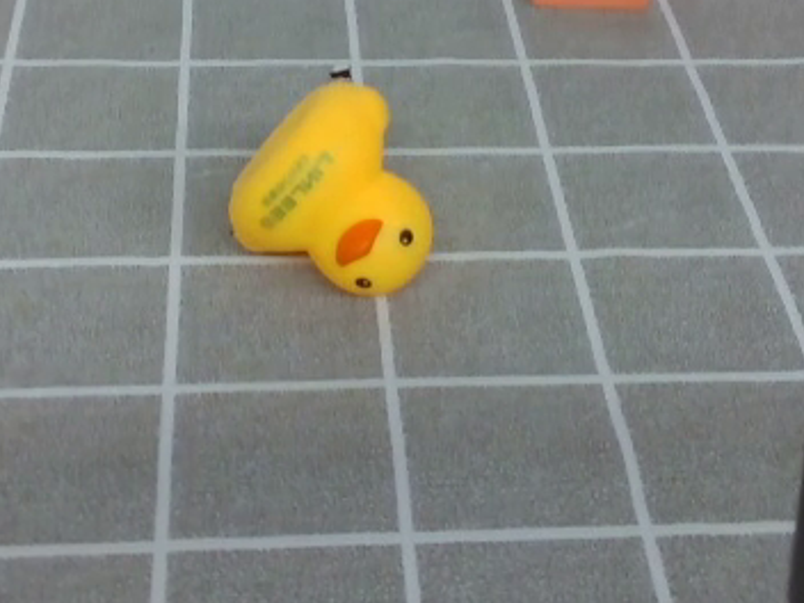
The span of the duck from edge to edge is 46 mm.
